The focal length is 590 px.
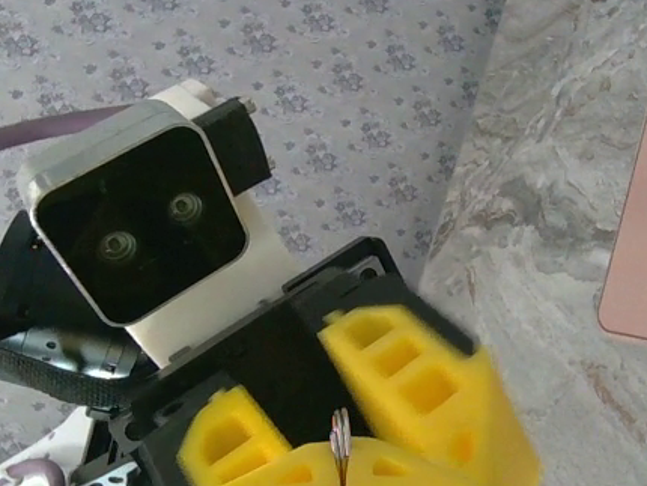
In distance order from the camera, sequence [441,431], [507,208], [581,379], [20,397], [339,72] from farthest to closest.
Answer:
[339,72]
[20,397]
[507,208]
[581,379]
[441,431]

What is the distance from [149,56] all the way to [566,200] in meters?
0.508

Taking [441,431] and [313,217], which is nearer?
[441,431]

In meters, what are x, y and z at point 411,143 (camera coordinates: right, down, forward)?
(0.125, -0.141, 0.832)

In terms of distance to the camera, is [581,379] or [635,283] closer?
[635,283]

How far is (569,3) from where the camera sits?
0.653 meters

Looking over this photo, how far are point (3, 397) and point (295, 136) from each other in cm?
47.6

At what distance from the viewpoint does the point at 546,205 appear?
1.915 ft

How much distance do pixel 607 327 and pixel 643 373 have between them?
0.095 meters

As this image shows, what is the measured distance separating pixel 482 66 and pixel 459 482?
862mm

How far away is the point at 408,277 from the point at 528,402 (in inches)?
13.43

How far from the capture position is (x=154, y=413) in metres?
0.142

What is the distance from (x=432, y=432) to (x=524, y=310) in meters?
0.495

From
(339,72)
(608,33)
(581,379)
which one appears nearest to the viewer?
(581,379)

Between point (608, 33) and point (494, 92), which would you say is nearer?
point (608, 33)

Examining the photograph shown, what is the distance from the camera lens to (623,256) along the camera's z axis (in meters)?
0.369

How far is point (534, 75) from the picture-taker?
26.46 inches

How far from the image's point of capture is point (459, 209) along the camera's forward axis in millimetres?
735

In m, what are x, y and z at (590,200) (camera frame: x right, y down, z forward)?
(0.244, -0.038, 0.529)

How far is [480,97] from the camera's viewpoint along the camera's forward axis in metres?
0.773

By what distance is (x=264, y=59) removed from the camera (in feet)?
2.501

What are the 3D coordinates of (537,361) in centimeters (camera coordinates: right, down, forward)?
(19.6, 10.8, 53.0)

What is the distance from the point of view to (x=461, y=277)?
2.260ft
